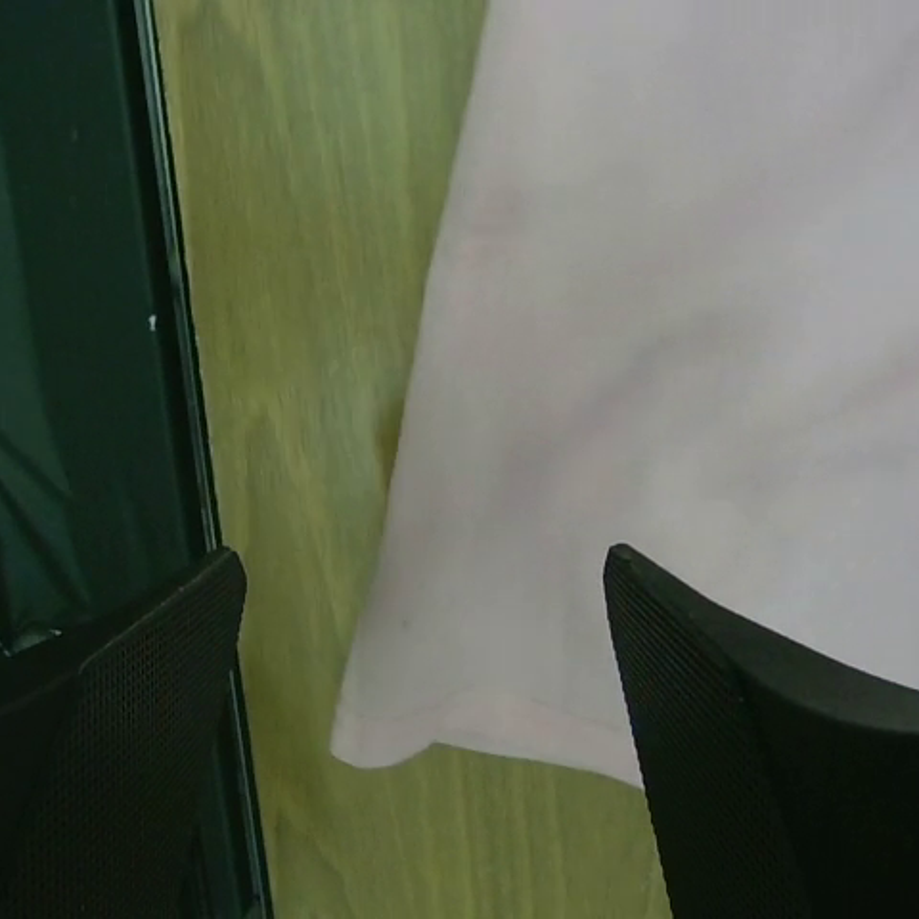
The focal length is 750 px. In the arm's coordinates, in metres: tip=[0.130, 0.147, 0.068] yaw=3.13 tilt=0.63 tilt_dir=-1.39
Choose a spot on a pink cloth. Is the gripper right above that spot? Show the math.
Pink cloth: at (739, 339)
Going straight down, the gripper lands at: (457, 481)
Gap right in the image ~ 0.072 m
Gap up in the image ~ 0.039 m
Image right, in the arm's axes = (cos(yaw), sin(yaw)) = (cos(3.13), sin(3.13)) = (-1.000, 0.012)
Image up, in the arm's axes = (-sin(yaw), cos(yaw)) = (-0.012, -1.000)
Move = gap right * image right + gap up * image up = 0.072 * (-1.000, 0.012) + 0.039 * (-0.012, -1.000) = (-0.072, -0.038) m
Target = tip + move = (0.130, 0.147) + (-0.072, -0.038) = (0.058, 0.109) m
Distance to move = sqrt((-0.072)**2 + (-0.038)**2) = 0.081 m
Lined up (within 0.02 m)? 0.081 >= 0.02, so no
